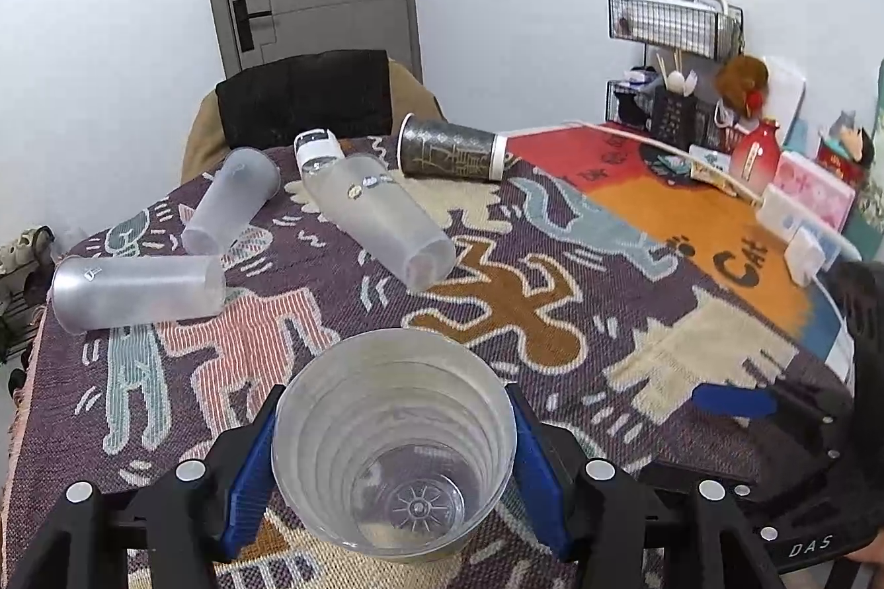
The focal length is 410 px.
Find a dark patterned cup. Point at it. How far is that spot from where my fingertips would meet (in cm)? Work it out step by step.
Where the fingertips would meet: at (393, 395), depth ≈ 13.1 cm
Dark patterned cup: at (451, 148), depth ≈ 48.8 cm
Forward = object depth − fingertip depth = 48.8 − 13.1 = 35.7 cm
Right of the fingertips ≈ 7.2 cm
Down from the fingertips ≈ -21.2 cm
Total distance = √(forward² + right² + down²) = √(35.7² + 7.2² + (-21.2)²) = 42.1 cm
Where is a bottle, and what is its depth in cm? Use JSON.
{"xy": [318, 153], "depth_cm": 49.6}
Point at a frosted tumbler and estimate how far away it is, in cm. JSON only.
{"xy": [139, 293], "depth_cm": 33.6}
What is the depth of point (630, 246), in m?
0.380
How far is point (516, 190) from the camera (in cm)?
49.4
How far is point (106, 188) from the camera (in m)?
1.452
